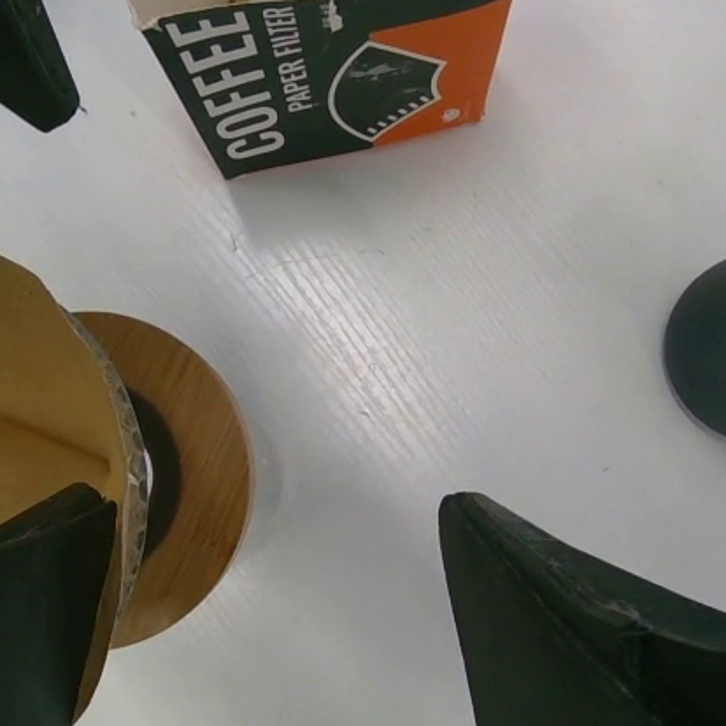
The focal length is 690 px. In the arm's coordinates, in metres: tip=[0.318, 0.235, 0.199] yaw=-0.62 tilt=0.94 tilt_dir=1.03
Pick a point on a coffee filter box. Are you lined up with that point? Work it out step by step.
Coffee filter box: at (297, 79)
Going straight down, the gripper lands at: (322, 475)
Error right in the picture ≈ -0.005 m
Error up in the picture ≈ 0.161 m
Picture right, in the arm's axes = (cos(yaw), sin(yaw)) = (cos(-0.62), sin(-0.62)) = (0.814, -0.581)
Picture up, in the arm's axes = (-sin(yaw), cos(yaw)) = (0.581, 0.814)
Move = error right * picture right + error up * picture up = -0.005 * (0.814, -0.581) + 0.161 * (0.581, 0.814) = (0.089, 0.134) m
Goal = tip + move = (0.318, 0.235) + (0.089, 0.134) = (0.407, 0.369) m
Length of the move = sqrt(0.089^2 + 0.134^2) = 0.161 m
Lined up (within 0.02 m)? 0.161 >= 0.02, so no
